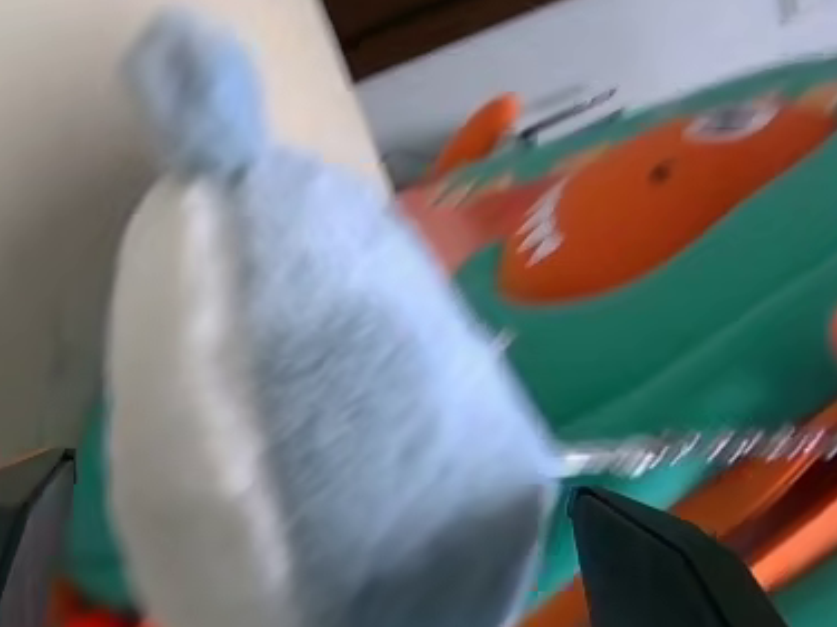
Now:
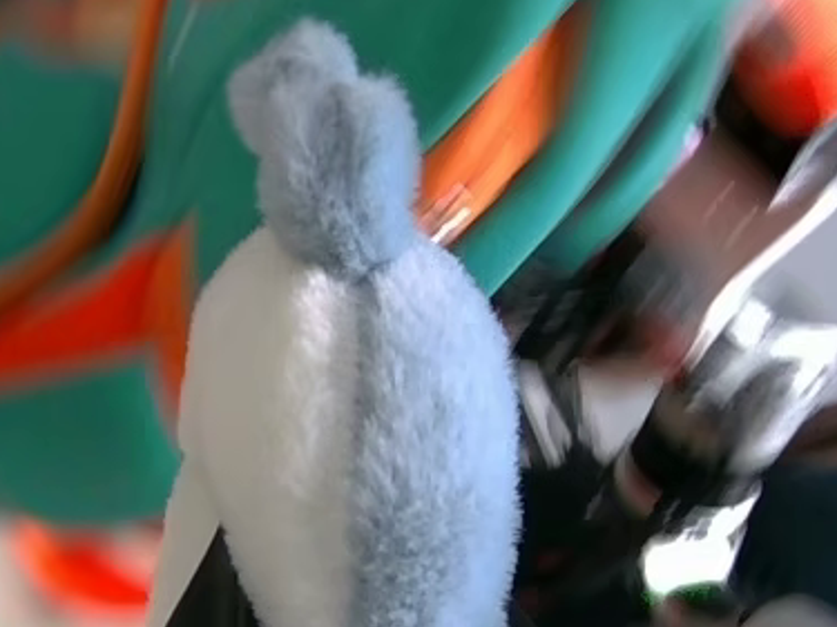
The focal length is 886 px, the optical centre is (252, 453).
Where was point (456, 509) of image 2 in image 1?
moved
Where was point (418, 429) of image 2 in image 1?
moved
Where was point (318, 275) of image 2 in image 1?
moved
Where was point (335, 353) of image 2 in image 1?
moved
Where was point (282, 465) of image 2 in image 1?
moved
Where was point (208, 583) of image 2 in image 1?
on the gripper
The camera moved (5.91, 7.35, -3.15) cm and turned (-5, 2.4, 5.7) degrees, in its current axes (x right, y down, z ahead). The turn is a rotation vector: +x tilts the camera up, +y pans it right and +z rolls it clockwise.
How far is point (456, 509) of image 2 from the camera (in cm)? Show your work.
Same point in image 1: it moved, so can't triangulate
Depth ≈ 8.0 cm
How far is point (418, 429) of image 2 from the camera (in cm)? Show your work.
Same point in image 1: it moved, so can't triangulate
Depth ≈ 7.8 cm
